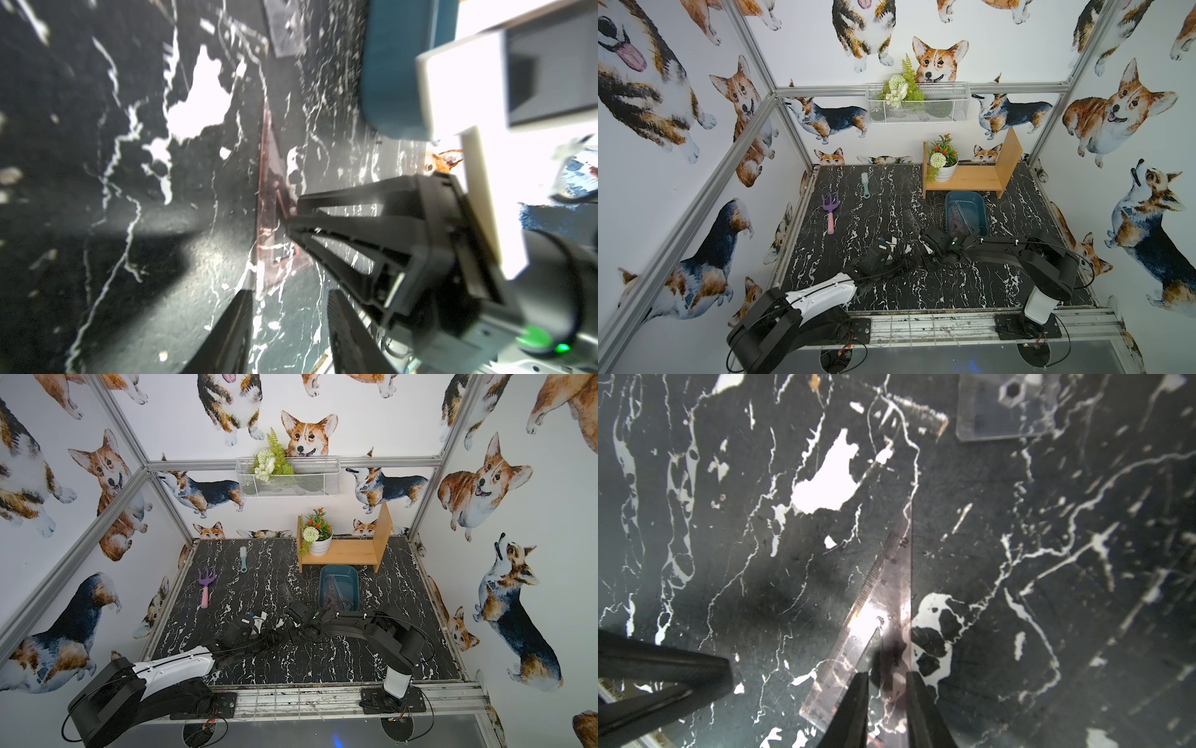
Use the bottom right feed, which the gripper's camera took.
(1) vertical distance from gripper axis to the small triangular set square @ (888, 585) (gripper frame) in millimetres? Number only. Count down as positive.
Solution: -37
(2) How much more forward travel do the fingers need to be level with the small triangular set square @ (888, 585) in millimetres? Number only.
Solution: 18
